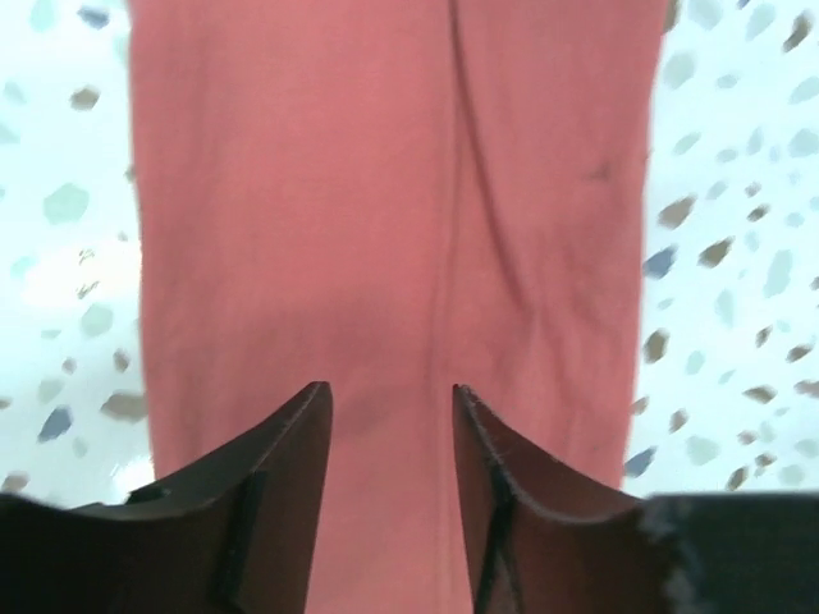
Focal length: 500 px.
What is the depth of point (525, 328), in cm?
23.8
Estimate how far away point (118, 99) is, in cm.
19.8
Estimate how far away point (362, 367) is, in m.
0.225
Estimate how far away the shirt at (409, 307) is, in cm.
23.0
